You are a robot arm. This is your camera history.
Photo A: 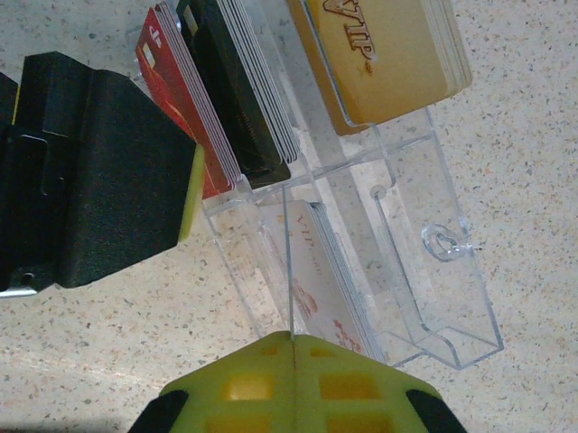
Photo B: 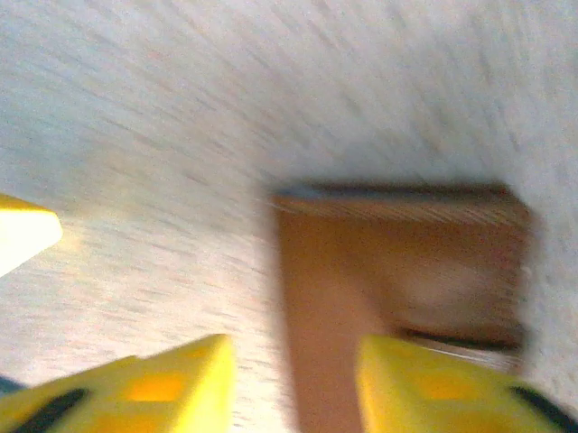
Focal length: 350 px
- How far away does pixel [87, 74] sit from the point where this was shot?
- About 5.5 inches.
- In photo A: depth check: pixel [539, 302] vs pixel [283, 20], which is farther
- Pixel [539, 302].
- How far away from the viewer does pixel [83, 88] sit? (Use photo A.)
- About 3.7 inches.
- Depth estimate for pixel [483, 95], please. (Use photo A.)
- About 9.8 inches.
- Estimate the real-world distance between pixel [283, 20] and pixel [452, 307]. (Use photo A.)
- About 8.9 inches.
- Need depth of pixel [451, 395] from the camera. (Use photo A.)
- About 10.6 inches.
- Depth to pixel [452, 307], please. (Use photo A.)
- About 10.2 inches.
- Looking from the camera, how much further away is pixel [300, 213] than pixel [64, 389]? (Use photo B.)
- About 2.3 inches.
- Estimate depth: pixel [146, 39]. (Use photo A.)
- About 6.7 inches.
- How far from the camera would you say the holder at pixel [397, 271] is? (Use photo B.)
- About 4.6 inches.
